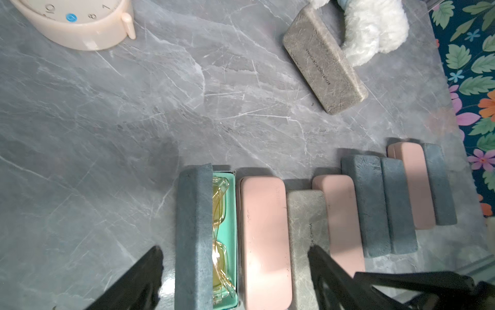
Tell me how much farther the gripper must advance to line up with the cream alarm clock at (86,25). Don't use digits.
Nineteen centimetres.

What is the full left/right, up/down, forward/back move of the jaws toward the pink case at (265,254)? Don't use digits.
Right: three centimetres, down: twelve centimetres, forward: nine centimetres.

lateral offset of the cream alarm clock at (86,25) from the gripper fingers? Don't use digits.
Left: eighteen centimetres.

